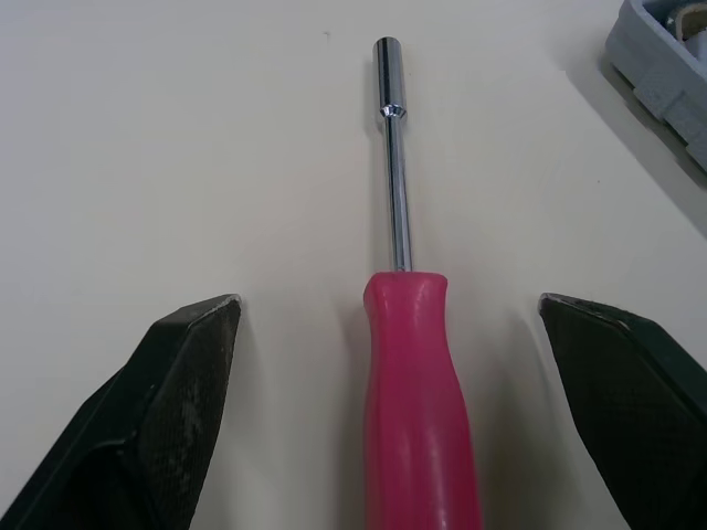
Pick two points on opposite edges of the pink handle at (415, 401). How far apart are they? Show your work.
Real size ≈ 1.8 cm
Edges: (367, 403), (463, 400)
Apparent size = √((463 − 367)² + (403 − 400)²) = 96 px
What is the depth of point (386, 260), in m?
0.111
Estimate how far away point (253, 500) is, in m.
0.086
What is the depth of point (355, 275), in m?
0.109
